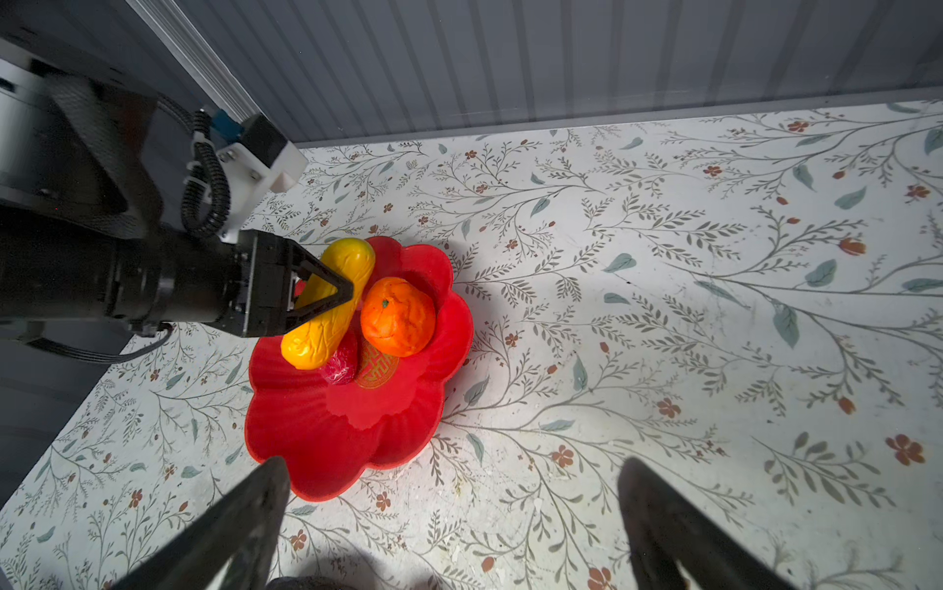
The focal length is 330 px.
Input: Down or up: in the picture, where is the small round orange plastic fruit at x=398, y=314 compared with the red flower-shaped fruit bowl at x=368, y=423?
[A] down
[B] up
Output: [B]
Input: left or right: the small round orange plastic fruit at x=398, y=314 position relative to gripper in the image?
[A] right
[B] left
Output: [B]
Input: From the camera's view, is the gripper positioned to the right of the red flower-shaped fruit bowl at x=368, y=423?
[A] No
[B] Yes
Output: [B]
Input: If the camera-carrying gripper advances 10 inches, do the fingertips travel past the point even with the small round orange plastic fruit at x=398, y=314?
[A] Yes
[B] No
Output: [A]
